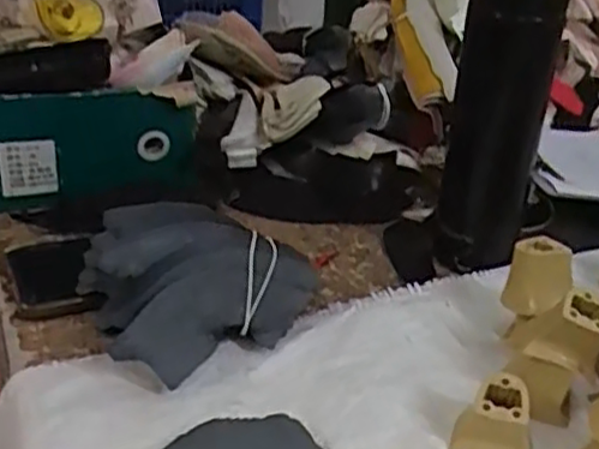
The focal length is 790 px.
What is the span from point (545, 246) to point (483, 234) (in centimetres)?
8.5

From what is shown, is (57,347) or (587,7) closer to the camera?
(57,347)

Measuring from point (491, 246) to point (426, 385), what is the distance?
0.522 feet

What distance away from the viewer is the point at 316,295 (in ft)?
1.814

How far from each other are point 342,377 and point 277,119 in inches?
13.04

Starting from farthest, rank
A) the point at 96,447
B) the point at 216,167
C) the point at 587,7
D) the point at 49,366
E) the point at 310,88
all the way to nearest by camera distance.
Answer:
the point at 587,7 → the point at 310,88 → the point at 216,167 → the point at 49,366 → the point at 96,447

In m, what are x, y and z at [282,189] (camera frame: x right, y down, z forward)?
(-0.014, -0.030, 0.669)

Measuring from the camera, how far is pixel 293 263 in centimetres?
50.9

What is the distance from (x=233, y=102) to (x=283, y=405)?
38.8 centimetres

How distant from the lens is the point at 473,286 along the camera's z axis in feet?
1.869

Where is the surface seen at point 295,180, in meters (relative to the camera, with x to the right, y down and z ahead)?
(-0.003, -0.037, 0.677)

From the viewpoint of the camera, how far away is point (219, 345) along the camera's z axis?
0.481m

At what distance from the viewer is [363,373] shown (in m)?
0.480

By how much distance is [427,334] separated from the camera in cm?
51.6

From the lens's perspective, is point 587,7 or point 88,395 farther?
point 587,7

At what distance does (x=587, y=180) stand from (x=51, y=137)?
420mm

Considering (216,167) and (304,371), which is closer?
(304,371)

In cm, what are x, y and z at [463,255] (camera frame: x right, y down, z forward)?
(12.4, 2.3, 59.3)

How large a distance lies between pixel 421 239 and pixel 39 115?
311 mm

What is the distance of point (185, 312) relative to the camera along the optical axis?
1.545 feet

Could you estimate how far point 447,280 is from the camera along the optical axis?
56.9 centimetres

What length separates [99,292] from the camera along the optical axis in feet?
1.686

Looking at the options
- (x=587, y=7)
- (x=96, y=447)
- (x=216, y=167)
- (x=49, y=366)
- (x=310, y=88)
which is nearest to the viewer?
(x=96, y=447)
